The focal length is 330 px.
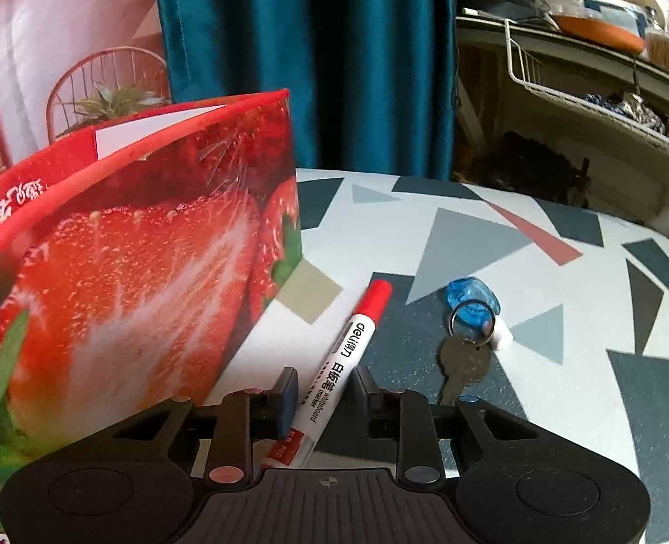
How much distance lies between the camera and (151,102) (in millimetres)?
799

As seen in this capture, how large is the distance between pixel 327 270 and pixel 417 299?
0.072 metres

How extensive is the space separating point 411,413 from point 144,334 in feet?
0.327

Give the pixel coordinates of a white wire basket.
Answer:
(576, 102)

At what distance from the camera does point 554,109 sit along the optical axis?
78.6 cm

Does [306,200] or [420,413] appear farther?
[306,200]

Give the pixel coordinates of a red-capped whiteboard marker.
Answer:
(350, 340)

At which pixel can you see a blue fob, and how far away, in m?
[470,300], 0.198 m

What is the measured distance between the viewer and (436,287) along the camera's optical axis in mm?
237

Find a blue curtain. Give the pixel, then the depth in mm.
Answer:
(305, 76), 408 mm

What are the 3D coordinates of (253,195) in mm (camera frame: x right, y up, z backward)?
(-44, 42, -177)

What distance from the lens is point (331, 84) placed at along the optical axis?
433mm

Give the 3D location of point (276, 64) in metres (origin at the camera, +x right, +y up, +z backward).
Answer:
(-0.075, 0.281, -0.382)

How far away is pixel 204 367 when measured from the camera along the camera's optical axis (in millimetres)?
156

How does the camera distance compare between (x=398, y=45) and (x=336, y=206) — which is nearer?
(x=336, y=206)

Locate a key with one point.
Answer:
[464,362]

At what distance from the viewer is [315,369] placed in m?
0.181

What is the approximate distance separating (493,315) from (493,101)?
0.936 metres

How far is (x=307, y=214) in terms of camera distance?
1.096ft

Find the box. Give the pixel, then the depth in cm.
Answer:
(140,264), 10.7 cm

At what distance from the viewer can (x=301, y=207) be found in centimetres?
35.0

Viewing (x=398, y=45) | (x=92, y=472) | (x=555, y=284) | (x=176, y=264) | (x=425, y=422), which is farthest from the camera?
(x=398, y=45)

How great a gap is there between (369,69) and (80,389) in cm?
46.6
